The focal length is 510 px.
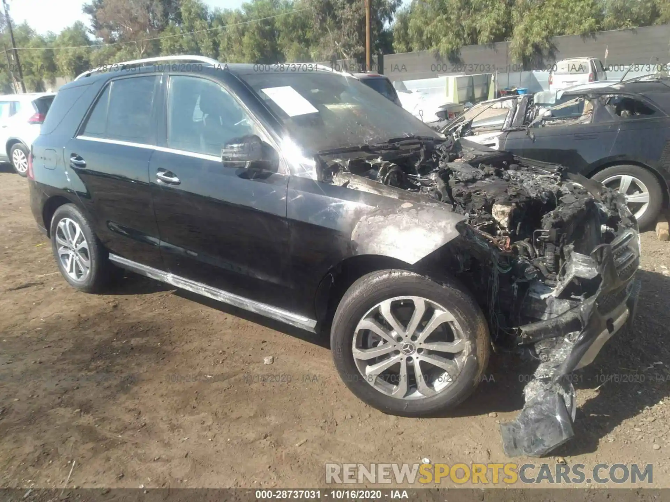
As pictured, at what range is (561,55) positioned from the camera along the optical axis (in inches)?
1063

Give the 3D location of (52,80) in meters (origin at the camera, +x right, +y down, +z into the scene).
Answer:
(-26.63, -16.12, 48.12)

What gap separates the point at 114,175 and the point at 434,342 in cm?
264

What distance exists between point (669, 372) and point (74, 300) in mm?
4591

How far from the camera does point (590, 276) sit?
255cm

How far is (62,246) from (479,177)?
3636mm

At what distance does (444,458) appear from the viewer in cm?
256

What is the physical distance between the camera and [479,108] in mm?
7266

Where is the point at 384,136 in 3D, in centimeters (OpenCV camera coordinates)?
(35, -81, 361)

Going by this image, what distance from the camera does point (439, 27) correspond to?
105 feet

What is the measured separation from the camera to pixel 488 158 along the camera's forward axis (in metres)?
3.59

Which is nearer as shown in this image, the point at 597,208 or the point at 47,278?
the point at 597,208

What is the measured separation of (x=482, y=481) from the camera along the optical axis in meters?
2.42

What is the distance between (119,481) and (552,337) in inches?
88.7

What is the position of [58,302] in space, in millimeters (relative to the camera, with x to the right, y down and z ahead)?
(-2427, 452, 4480)

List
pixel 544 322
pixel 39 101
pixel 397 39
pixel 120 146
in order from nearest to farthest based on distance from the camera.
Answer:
pixel 544 322
pixel 120 146
pixel 39 101
pixel 397 39

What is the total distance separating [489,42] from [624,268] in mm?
30630

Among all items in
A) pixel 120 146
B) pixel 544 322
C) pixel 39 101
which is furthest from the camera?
pixel 39 101

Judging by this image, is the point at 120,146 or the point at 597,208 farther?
the point at 120,146

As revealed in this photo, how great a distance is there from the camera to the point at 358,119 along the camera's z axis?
365cm

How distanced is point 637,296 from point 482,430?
1309 mm

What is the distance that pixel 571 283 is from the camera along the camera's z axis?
2.60 meters

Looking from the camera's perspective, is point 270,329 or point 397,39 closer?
point 270,329
